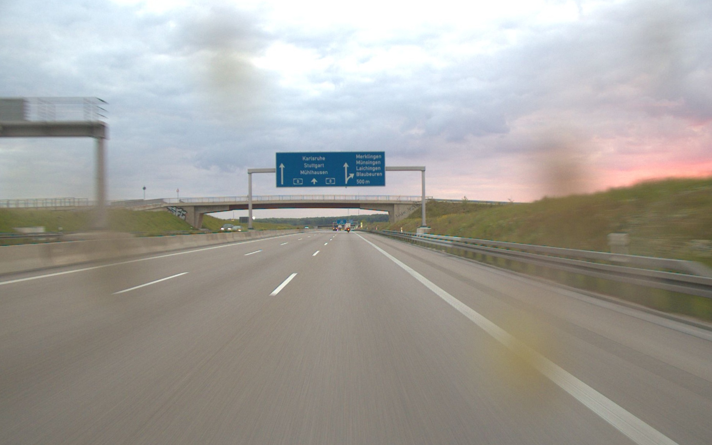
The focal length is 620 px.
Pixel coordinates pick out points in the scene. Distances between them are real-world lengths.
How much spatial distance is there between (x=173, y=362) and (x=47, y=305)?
6205mm

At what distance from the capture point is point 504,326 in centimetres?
965

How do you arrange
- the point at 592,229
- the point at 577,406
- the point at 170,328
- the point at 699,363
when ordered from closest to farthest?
the point at 577,406, the point at 699,363, the point at 170,328, the point at 592,229

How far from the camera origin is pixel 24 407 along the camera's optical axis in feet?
17.2

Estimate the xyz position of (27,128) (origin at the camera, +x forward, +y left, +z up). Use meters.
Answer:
(28.26, 14.85, 4.06)

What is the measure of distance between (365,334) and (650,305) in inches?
245

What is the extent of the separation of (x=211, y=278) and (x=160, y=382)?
1218 centimetres

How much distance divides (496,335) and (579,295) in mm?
5926

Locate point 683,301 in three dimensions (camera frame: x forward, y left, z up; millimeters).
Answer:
(10967, -5791, -1341)

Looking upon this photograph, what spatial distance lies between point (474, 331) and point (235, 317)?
13.0 feet

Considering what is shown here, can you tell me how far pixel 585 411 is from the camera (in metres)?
5.26

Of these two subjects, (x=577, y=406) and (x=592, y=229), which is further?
(x=592, y=229)

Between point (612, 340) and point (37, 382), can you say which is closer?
point (37, 382)

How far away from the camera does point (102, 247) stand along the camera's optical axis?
2599 centimetres

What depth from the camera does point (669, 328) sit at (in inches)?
376

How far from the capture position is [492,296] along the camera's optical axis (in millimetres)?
13787

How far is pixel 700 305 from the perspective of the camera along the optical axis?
1152 centimetres

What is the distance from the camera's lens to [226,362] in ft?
23.1

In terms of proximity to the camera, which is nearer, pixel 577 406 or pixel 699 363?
pixel 577 406

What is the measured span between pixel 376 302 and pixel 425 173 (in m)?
62.1

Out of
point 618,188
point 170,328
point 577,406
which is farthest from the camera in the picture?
point 618,188

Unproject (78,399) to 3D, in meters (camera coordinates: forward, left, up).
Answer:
(5.54, 2.46, -1.50)

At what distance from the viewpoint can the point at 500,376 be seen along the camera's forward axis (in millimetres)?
6502
